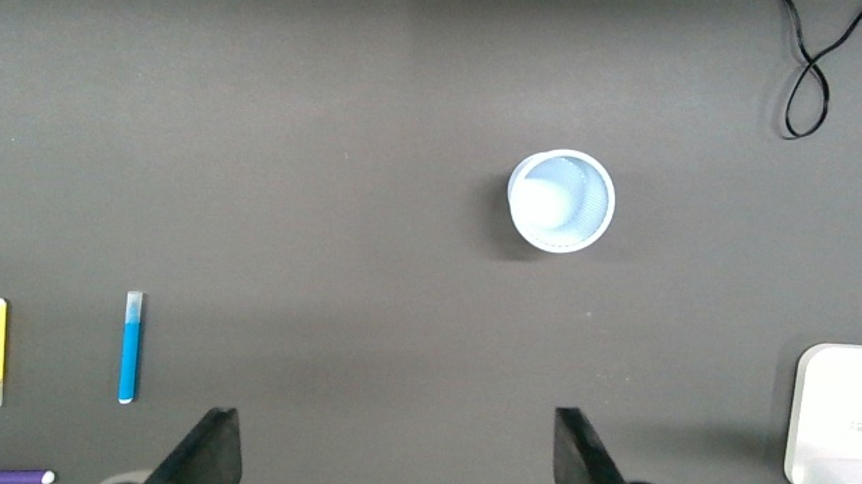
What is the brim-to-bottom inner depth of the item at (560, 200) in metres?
0.098
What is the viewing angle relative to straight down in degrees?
9
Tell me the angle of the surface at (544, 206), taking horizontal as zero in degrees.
2
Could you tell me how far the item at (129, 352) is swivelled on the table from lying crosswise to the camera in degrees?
82
